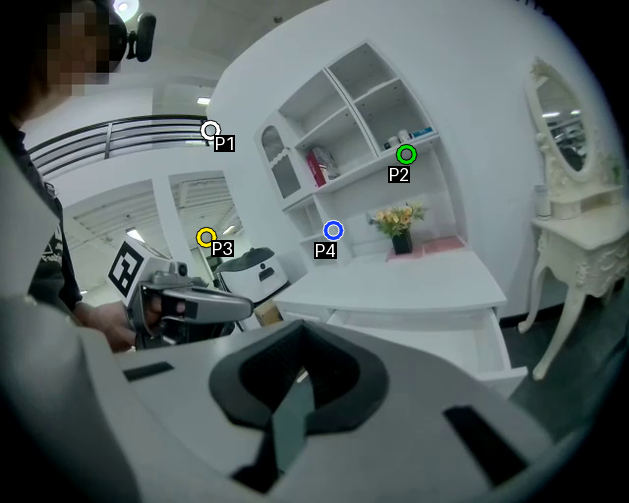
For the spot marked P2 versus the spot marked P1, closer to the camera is the spot marked P2.
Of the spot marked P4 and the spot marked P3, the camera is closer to the spot marked P4.
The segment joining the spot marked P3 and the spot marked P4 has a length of one hundred sixty-four inches.
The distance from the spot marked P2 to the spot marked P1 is one hundred nine inches.
